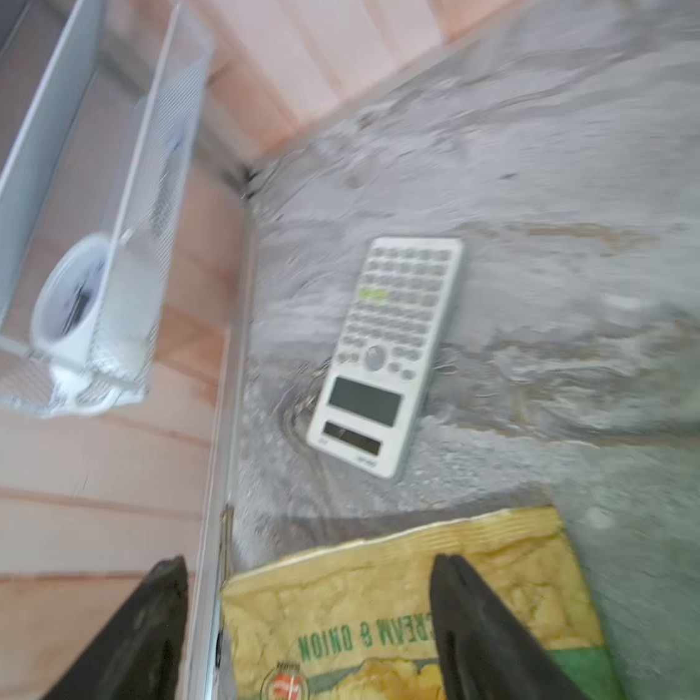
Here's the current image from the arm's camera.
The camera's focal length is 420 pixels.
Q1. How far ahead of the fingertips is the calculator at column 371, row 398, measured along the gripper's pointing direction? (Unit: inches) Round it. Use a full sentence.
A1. Projected onto the approach axis, the distance from the fingertips to the calculator at column 371, row 398 comes to 7 inches.

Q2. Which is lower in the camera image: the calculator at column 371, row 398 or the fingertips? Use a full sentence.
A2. The fingertips are lower in the camera image.

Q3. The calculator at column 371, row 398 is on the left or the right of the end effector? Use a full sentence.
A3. To line up with the calculator at column 371, row 398, the gripper must shift right.

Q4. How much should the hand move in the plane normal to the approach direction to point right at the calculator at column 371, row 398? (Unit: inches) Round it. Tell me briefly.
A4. Move 2 inches to the right and 3 inches down.

